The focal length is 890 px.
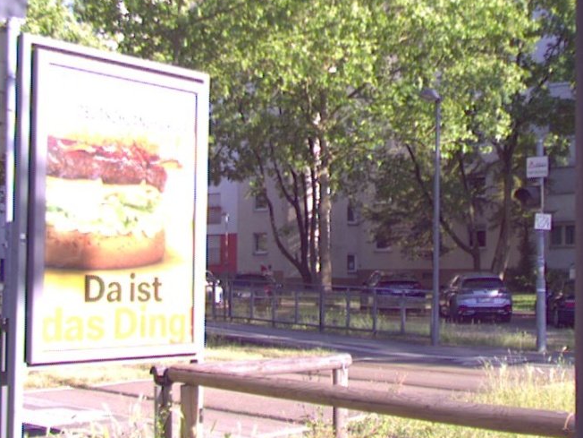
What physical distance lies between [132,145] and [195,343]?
1.38 metres

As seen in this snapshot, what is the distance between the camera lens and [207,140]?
21.0 feet

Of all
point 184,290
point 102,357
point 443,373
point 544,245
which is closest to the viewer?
point 102,357

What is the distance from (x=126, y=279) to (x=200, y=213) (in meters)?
0.77

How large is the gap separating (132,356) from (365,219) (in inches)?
1736

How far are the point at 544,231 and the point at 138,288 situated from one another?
4286 cm

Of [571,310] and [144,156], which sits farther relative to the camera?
[571,310]

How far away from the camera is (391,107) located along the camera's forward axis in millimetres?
31612

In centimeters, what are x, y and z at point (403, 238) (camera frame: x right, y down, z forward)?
(655, 113, 5169)

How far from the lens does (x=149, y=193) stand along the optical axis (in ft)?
19.7

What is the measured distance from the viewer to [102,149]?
226 inches

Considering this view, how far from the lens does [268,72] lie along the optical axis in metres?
28.3

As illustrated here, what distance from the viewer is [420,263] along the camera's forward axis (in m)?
50.9

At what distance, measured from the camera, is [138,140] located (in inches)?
234

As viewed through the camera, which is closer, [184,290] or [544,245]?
[184,290]

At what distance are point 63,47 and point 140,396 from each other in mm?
5258

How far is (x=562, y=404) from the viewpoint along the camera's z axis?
8516 millimetres

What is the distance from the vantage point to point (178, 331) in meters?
6.13

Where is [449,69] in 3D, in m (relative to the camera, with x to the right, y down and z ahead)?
(5.17, -4.74, 29.26)

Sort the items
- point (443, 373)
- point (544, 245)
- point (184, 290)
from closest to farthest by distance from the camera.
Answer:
point (184, 290) → point (443, 373) → point (544, 245)

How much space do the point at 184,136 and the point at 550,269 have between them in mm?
42368

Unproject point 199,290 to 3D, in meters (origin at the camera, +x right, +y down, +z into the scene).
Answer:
(-0.63, 0.48, 6.20)
